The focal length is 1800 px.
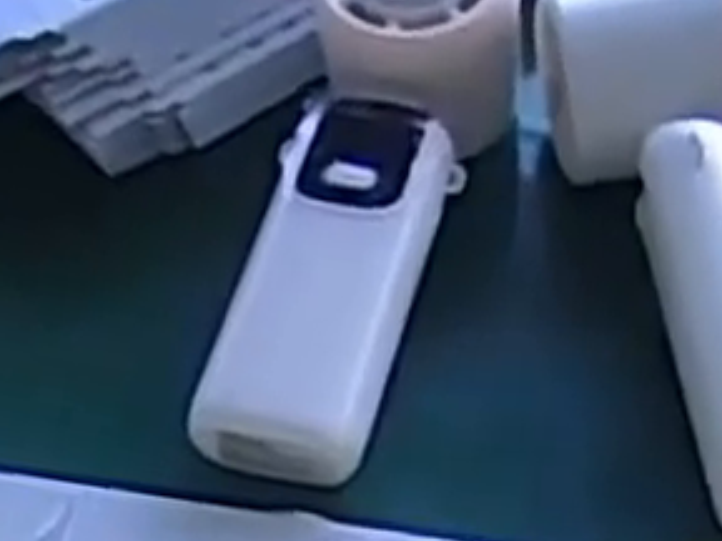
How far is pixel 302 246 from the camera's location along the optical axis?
1.508ft

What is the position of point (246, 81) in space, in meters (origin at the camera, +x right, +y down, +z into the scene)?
(-0.033, -0.055, 0.527)

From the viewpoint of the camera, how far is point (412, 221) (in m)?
0.462

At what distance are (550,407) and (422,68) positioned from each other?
0.098 meters

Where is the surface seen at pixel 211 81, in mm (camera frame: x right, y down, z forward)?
(-42, -54, 523)

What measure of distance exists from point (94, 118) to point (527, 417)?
0.149 metres

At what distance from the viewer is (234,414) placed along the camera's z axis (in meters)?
0.437

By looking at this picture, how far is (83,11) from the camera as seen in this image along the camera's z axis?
0.497m

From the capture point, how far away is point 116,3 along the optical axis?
0.502 meters

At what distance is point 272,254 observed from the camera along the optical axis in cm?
46.2

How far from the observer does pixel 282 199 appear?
0.469 meters

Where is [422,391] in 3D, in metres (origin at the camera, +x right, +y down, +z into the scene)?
(0.017, 0.033, 0.487)

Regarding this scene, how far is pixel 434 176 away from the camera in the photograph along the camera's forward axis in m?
0.470

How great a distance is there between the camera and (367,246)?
0.457 m
